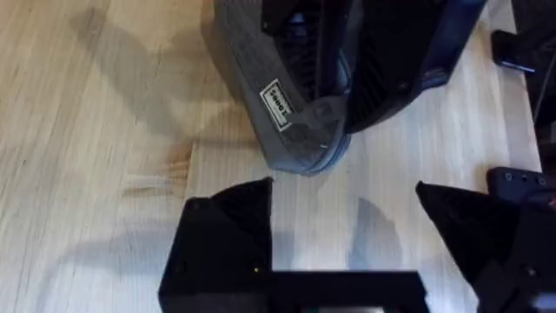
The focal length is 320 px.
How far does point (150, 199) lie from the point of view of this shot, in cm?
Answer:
25.0 cm
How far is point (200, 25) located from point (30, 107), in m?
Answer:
0.156 m
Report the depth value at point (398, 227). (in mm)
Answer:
287 mm
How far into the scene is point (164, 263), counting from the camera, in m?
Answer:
0.241 m
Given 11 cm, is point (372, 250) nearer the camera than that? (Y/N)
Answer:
N
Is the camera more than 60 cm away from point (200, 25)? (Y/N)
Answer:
N
